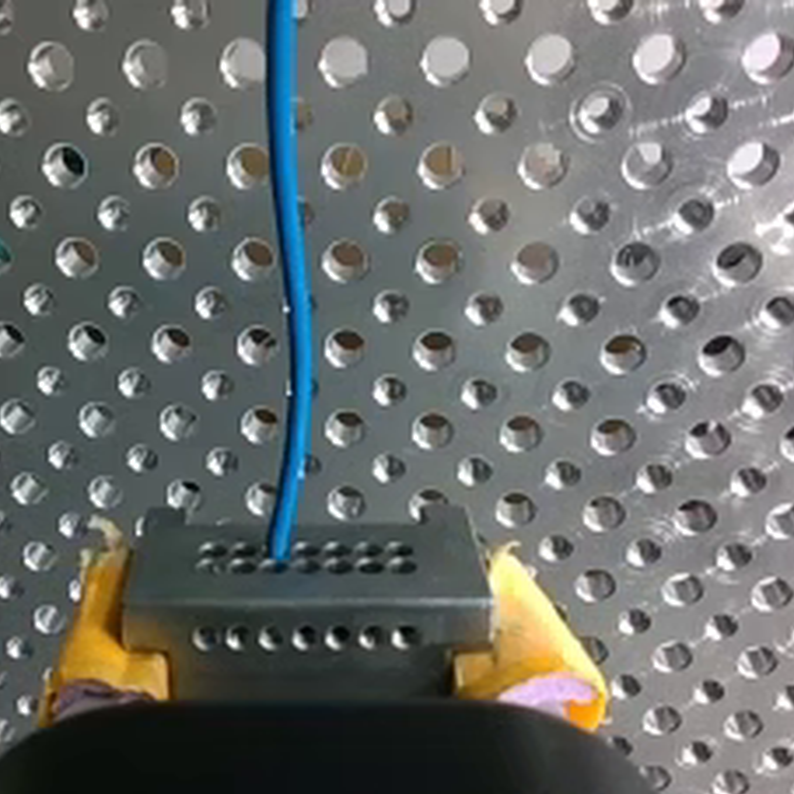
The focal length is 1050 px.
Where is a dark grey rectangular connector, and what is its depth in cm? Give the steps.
Position in the image: (341, 620)
Endpoints: (123, 606), (490, 602)
Apparent size = √((490 - 123)² + (606 - 602)²) = 367 px
Actual size ≈ 4.3 cm
Distance = focal length × actual size / apparent size = 1050 × 4.3 / 367 = 12.3 cm
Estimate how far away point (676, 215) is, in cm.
21.5
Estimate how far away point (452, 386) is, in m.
0.238
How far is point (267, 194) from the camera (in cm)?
22.5
